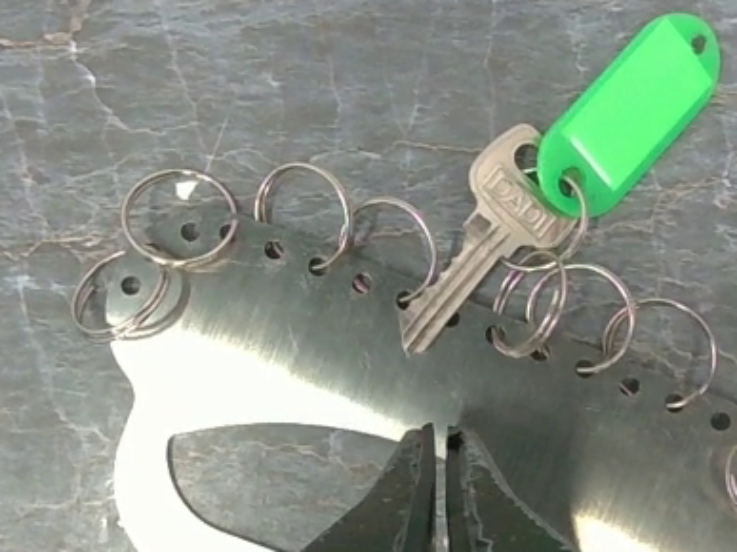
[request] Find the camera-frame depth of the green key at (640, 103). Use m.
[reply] 0.173 m
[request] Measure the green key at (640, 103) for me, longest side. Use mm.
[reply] 52 mm
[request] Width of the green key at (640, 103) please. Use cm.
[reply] 2.0 cm
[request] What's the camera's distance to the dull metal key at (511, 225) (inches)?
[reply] 7.0 in
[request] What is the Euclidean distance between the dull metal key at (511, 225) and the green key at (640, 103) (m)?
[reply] 0.037 m
